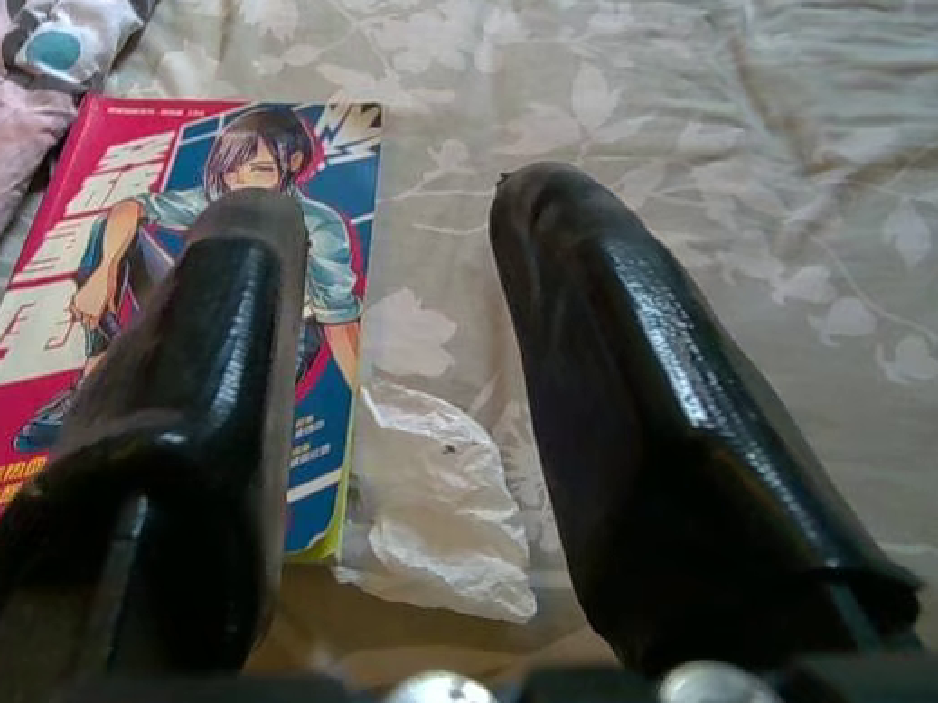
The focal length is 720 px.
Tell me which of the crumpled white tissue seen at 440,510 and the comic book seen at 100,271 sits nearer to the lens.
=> The crumpled white tissue.
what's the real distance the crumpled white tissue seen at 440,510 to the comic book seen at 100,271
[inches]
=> 6.4 in.
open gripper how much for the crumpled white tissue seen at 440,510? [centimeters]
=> 5.6 cm.
